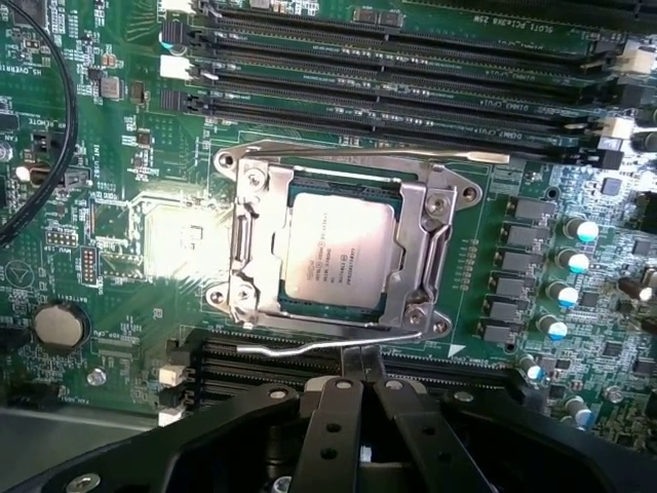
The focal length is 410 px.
distance from camera to the cpu at (334, 252) (centimetres)? 15.3 centimeters
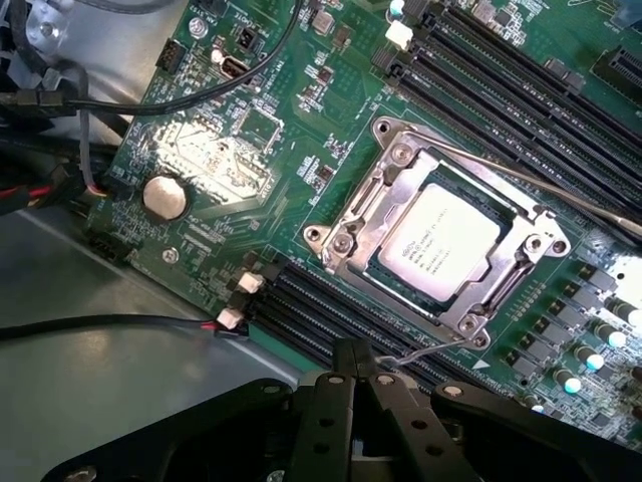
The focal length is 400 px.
distance from camera to the green motherboard at (252, 131) (centimetres)? 17.3 centimeters
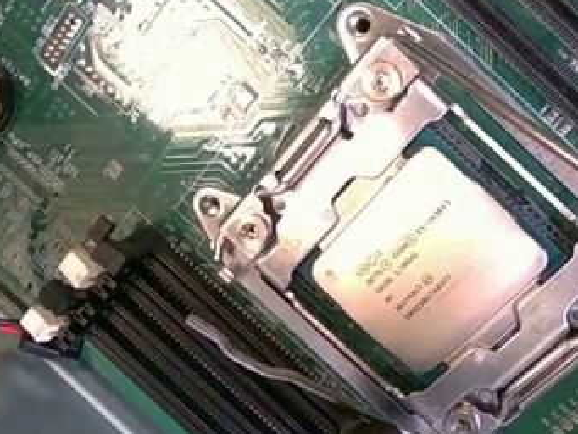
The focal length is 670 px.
distance from camera to the motherboard socket at (283, 224) (centimetres)? 15.8 centimeters
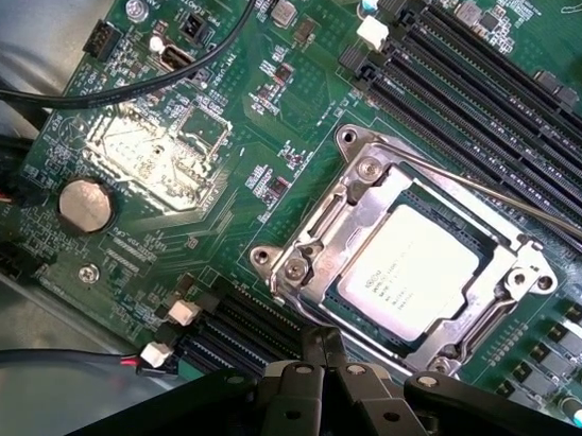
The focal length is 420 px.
distance from camera to the coin battery at (86, 205) (centimetres)? 15.7 centimeters
